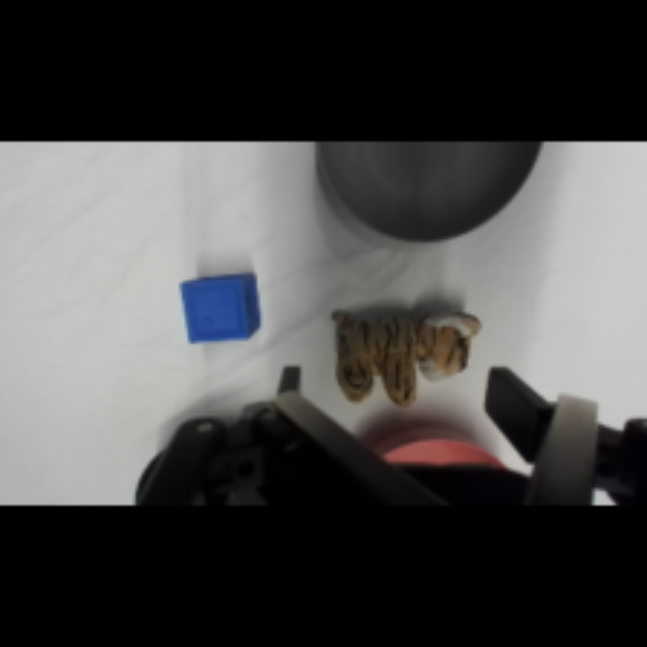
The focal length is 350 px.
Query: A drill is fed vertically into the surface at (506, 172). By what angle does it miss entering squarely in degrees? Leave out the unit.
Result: 64
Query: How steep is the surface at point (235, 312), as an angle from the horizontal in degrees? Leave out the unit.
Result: 2
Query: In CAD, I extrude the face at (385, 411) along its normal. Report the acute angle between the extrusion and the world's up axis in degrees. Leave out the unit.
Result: 0
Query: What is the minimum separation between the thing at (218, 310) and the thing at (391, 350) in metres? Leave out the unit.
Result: 0.071
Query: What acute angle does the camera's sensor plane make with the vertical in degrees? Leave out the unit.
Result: 78
